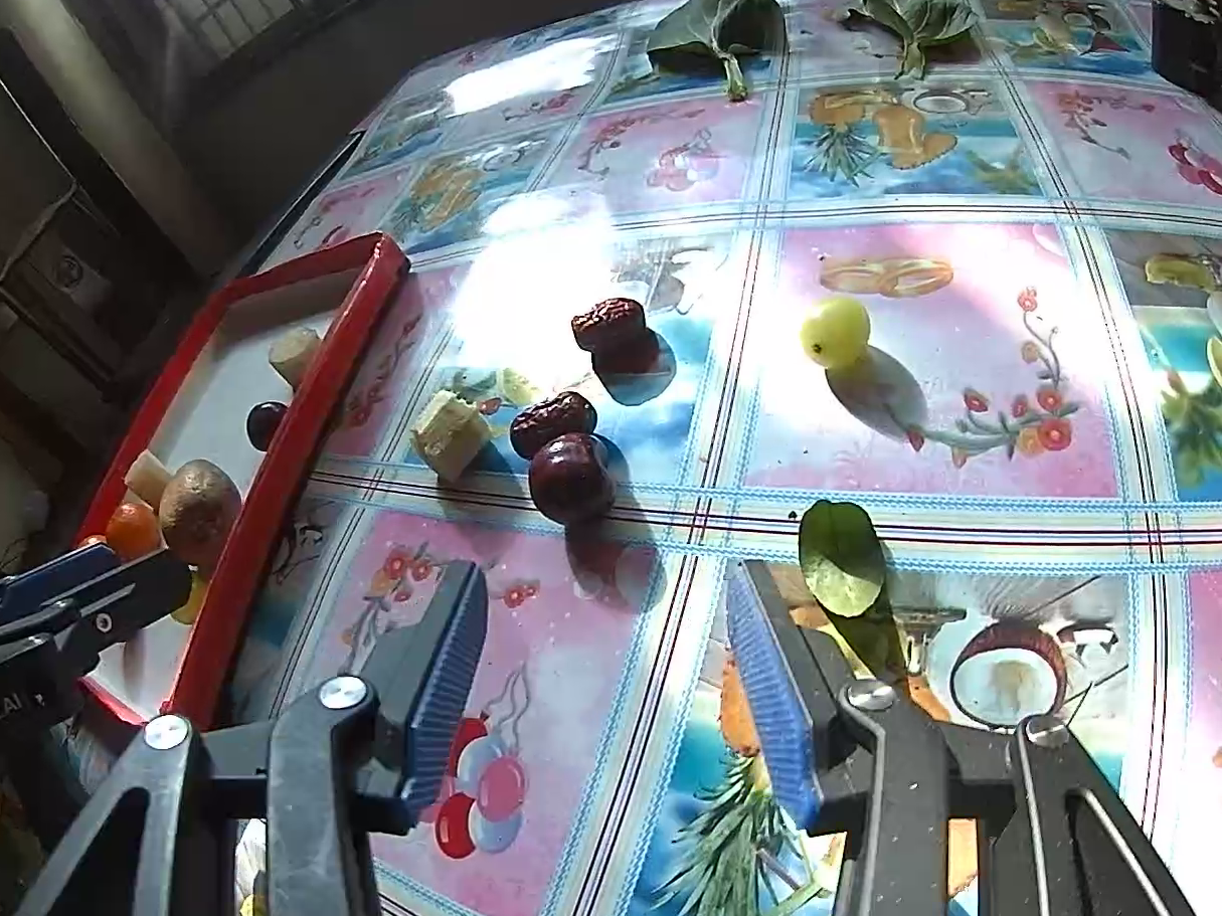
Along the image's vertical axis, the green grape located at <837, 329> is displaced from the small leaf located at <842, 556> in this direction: up.
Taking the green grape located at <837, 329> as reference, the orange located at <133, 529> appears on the left side in the photo.
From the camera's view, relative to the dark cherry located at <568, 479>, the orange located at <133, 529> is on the left.
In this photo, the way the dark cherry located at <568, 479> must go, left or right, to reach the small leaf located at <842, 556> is right.
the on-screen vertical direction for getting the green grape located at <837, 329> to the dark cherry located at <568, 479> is down
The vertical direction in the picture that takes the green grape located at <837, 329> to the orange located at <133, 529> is down.
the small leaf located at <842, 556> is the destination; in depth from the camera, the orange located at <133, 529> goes closer
